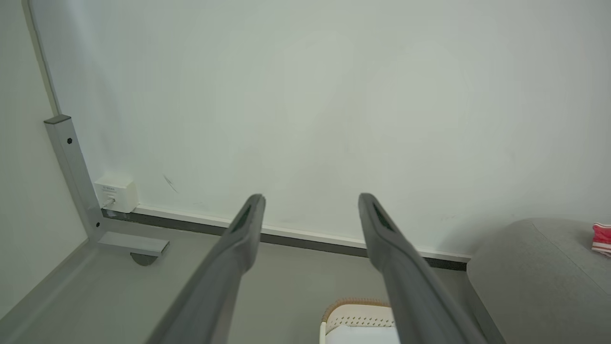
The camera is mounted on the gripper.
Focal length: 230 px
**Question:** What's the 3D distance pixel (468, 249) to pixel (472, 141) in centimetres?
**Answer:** 40.5 cm

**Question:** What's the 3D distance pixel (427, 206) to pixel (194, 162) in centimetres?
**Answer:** 68.4 cm

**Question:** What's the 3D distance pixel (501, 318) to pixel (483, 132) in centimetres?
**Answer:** 45.2 cm

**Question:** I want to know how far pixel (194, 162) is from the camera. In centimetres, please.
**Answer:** 63.4 cm

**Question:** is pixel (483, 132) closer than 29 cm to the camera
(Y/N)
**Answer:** N

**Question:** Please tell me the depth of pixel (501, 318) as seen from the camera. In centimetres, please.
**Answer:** 52.3 cm

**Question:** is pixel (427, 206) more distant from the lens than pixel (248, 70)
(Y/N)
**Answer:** Y

